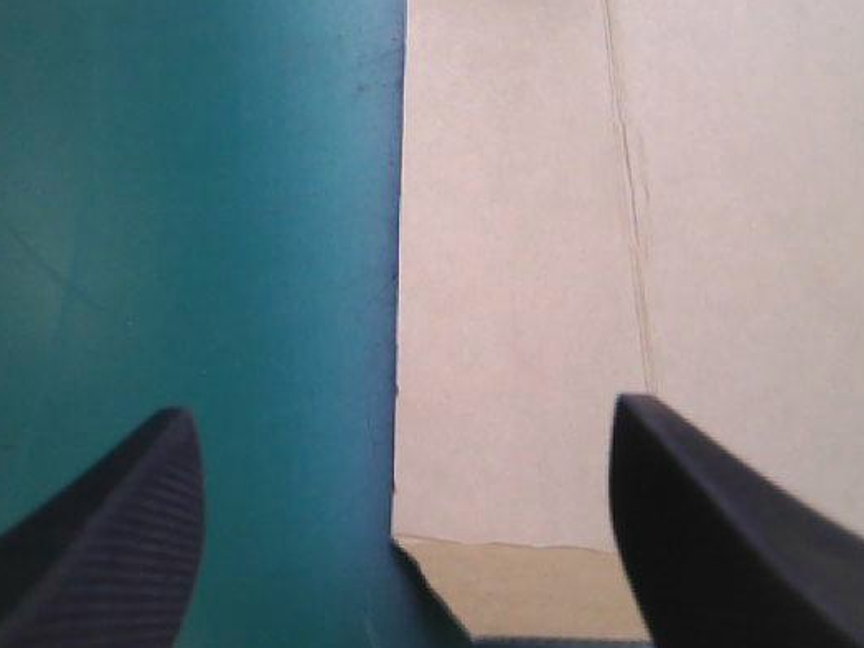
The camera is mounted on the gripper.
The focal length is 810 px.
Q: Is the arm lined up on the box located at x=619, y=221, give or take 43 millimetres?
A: Nope
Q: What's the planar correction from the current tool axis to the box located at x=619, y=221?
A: Right by 9.4 centimetres / down by 4.1 centimetres
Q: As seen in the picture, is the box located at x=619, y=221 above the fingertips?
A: Yep
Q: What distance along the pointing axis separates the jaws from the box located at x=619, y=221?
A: ~22.4 centimetres
